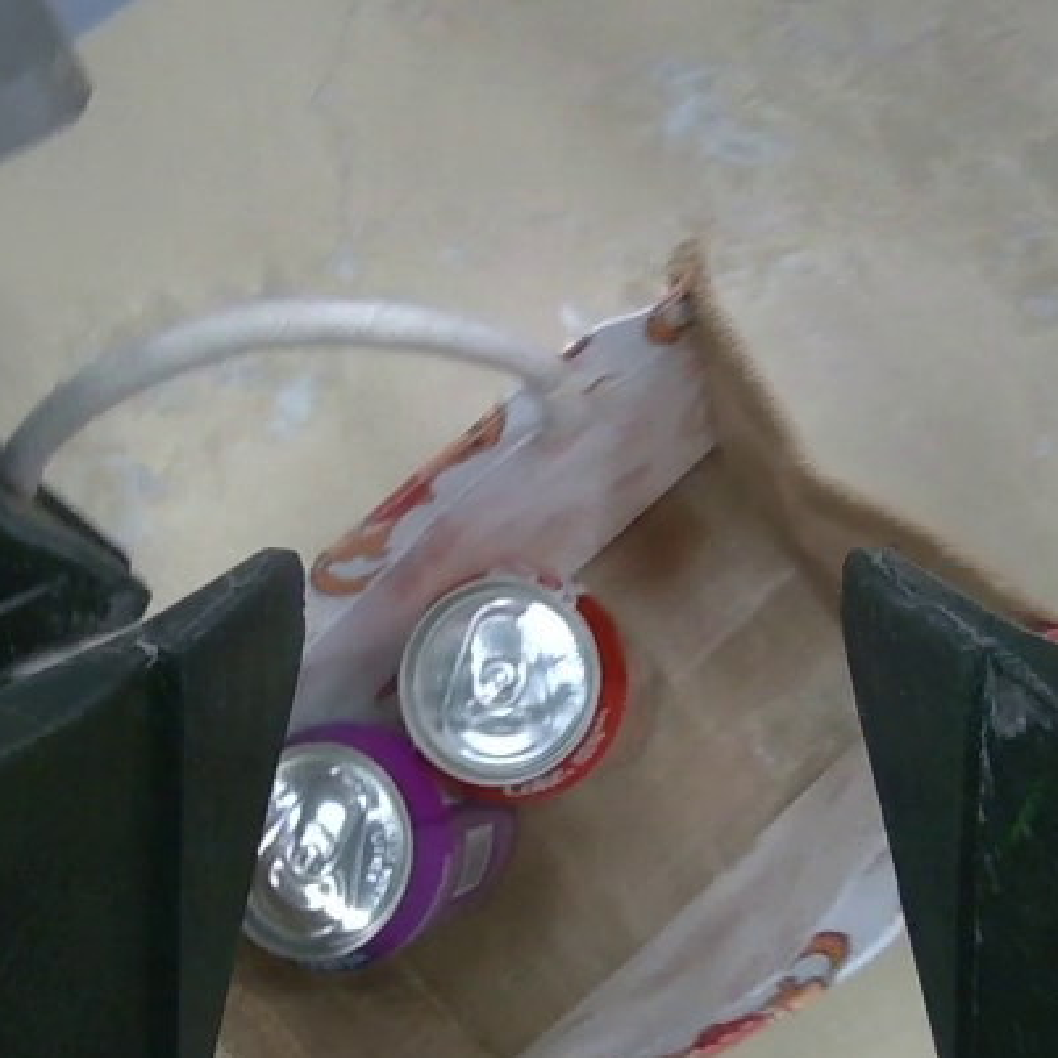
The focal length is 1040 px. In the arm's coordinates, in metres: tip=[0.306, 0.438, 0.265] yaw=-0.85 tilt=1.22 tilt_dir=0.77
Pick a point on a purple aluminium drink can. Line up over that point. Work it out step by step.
Purple aluminium drink can: at (372, 856)
Going straight down, the gripper lands at: (672, 704)
Gap right in the image ≈ -0.073 m
Gap up in the image ≈ -0.047 m
Image right, in the arm's axes = (cos(yaw), sin(yaw)) = (cos(-0.85), sin(-0.85)) = (0.660, -0.751)
Image up, in the arm's axes = (-sin(yaw), cos(yaw)) = (0.751, 0.660)
Move = gap right * image right + gap up * image up = -0.073 * (0.660, -0.751) + (-0.047) * (0.751, 0.660) = (-0.083, 0.024) m
New position = tip + move = (0.306, 0.438) + (-0.083, 0.024) = (0.223, 0.462) m
Distance to move = sqrt((-0.083)^2 + 0.024^2) = 0.086 m
Already lined up (within 0.02 m)? 0.086 >= 0.02, so no
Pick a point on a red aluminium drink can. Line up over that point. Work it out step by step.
Red aluminium drink can: at (514, 667)
Going straight down, the gripper lands at: (672, 704)
Gap right in the image ≈ -0.035 m
Gap up in the image ≈ 0.001 m
Image right, in the arm's axes = (cos(yaw), sin(yaw)) = (cos(-0.85), sin(-0.85)) = (0.660, -0.751)
Image up, in the arm's axes = (-sin(yaw), cos(yaw)) = (0.751, 0.660)
Move = gap right * image right + gap up * image up = -0.035 * (0.660, -0.751) + 0.001 * (0.751, 0.660) = (-0.022, 0.027) m
New position = tip + move = (0.306, 0.438) + (-0.022, 0.027) = (0.284, 0.465) m
Distance to move = sqrt((-0.022)^2 + 0.027^2) = 0.035 m
Already lined up (within 0.02 m)? 0.035 >= 0.02, so no
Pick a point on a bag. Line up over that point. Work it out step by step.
Bag: at (696, 890)
Going straight down, the gripper lands at: (672, 704)
Gap right in the image ≈ 0.006 m
Gap up in the image ≈ -0.063 m
Image right, in the arm's axes = (cos(yaw), sin(yaw)) = (cos(-0.85), sin(-0.85)) = (0.660, -0.751)
Image up, in the arm's axes = (-sin(yaw), cos(yaw)) = (0.751, 0.660)
Move = gap right * image right + gap up * image up = 0.006 * (0.660, -0.751) + (-0.063) * (0.751, 0.660) = (-0.043, -0.046) m
New position = tip + move = (0.306, 0.438) + (-0.043, -0.046) = (0.263, 0.392) m
Distance to move = sqrt((-0.043)^2 + (-0.046)^2) = 0.063 m
Already lined up (within 0.02 m)? 0.063 >= 0.02, so no
